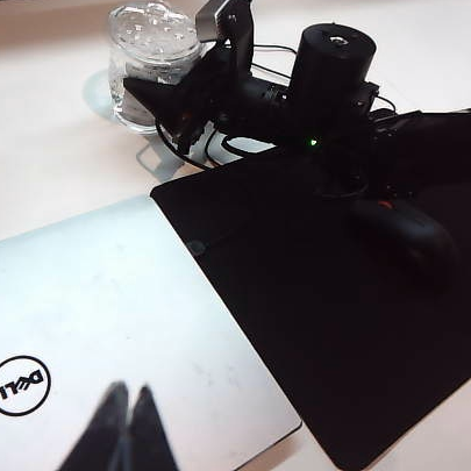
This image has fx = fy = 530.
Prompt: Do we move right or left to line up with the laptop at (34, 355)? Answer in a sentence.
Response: In this image, the laptop at (34, 355) sits on the gripper's left.

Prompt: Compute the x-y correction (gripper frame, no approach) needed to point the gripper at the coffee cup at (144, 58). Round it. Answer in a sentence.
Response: The gripper should go 3 centimeters to the left and 5 centimeters down.

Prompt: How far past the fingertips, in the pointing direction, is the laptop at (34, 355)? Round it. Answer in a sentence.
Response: The along-axis distance from the fingertips to the laptop at (34, 355) works out to 20 centimeters.

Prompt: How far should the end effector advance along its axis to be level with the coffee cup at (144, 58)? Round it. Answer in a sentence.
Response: The approach depth from the fingertips to the coffee cup at (144, 58) is about 41 centimeters.

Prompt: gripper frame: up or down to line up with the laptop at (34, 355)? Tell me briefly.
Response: The gripper should go down.

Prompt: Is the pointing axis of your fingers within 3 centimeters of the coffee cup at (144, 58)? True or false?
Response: false

